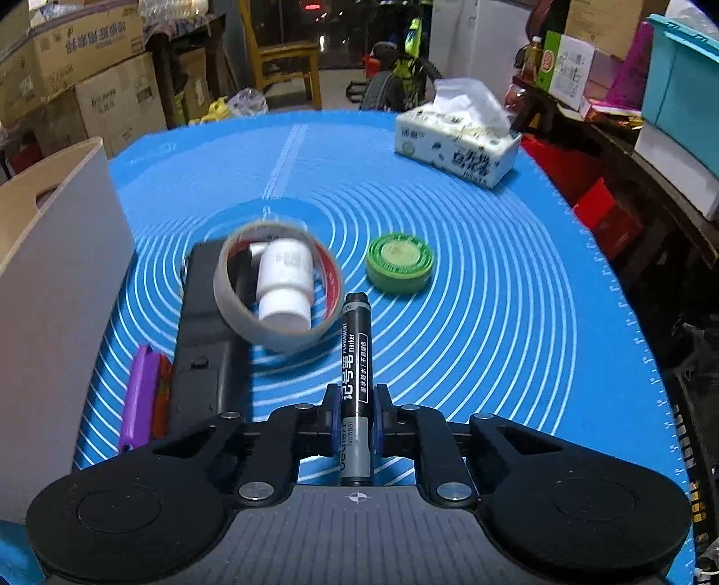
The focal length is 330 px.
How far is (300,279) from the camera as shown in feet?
0.678

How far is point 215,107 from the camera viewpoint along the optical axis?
51.28 inches

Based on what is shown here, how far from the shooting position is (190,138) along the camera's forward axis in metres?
0.450

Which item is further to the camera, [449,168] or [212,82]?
[212,82]

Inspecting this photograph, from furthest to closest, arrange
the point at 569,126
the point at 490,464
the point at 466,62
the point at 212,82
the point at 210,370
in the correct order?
the point at 212,82, the point at 466,62, the point at 569,126, the point at 210,370, the point at 490,464

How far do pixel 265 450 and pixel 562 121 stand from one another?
1.274 metres

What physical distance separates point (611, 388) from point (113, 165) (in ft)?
2.379

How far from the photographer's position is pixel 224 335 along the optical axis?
0.186 meters

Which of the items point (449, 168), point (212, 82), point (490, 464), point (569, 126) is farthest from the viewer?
point (212, 82)

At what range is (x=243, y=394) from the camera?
0.177m

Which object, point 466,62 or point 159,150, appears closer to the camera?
point 159,150

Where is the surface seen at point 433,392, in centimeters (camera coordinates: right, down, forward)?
(4.5, 4.5, 19.4)

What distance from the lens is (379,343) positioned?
0.215 metres

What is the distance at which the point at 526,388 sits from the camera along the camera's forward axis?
19.3 centimetres

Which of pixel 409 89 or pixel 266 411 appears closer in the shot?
pixel 266 411

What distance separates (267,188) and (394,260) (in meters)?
0.185

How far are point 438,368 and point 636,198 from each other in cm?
86.0

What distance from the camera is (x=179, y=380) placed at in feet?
0.549

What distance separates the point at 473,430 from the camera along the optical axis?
85 millimetres

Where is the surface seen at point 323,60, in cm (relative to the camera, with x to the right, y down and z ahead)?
(-30.9, -230.2, 237.5)

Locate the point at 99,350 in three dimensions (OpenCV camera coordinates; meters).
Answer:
(-0.203, 0.026, 0.206)

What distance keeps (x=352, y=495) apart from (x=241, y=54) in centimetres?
233.1

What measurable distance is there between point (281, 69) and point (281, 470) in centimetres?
247.4
